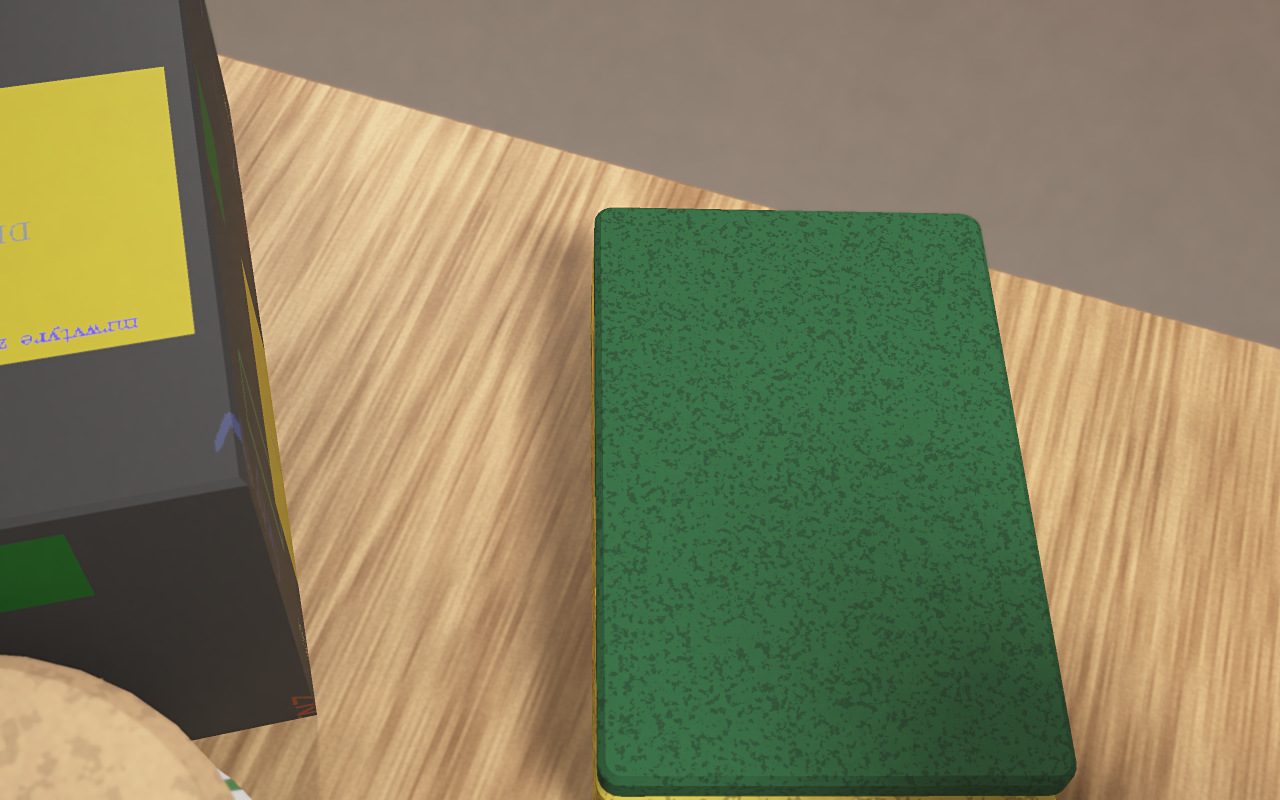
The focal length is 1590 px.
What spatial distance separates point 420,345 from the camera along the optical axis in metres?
0.277

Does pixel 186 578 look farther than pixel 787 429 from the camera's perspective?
No

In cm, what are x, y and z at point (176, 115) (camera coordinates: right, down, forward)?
(-6.1, -3.8, 21.1)

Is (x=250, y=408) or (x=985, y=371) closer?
(x=250, y=408)

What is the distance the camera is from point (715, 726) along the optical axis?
0.212m

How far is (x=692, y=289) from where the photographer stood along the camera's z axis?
25.2 cm

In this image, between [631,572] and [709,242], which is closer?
[631,572]

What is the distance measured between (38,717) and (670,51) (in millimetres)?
1141

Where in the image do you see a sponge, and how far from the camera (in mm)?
(811, 516), 230 mm

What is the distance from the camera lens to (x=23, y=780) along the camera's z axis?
0.412 feet

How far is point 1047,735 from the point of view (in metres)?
0.213

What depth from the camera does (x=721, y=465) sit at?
0.234m

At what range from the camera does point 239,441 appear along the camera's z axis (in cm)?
18.4

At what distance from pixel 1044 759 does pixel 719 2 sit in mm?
1111

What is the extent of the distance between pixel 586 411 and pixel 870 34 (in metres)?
1.038

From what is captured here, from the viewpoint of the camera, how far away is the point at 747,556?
0.741 ft

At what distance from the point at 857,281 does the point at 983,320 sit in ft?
0.068

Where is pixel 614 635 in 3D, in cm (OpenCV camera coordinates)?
(-0.3, 3.2, 21.8)
